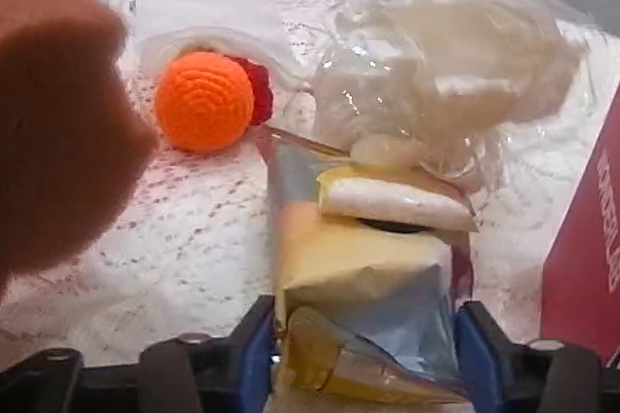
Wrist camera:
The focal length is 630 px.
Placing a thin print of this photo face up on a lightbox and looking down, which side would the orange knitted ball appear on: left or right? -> left
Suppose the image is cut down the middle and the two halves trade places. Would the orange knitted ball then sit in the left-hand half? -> no
